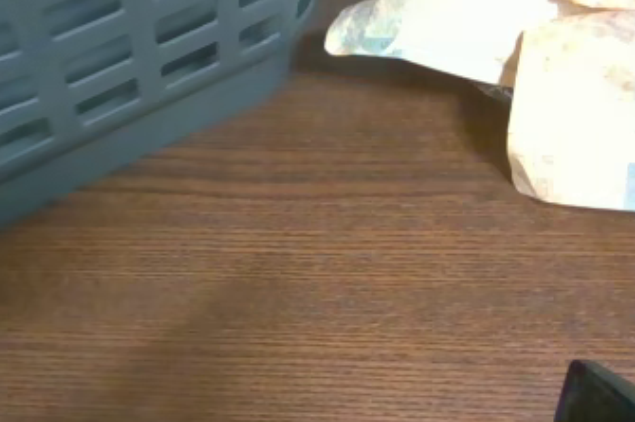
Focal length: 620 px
Left or right: where is the pale paper bag near x=630, y=65 relative to the jaws? -> right
Tell me how much farther the gripper must advance to line up with the pale paper bag near x=630, y=65. No need to be exact. -> 17 centimeters
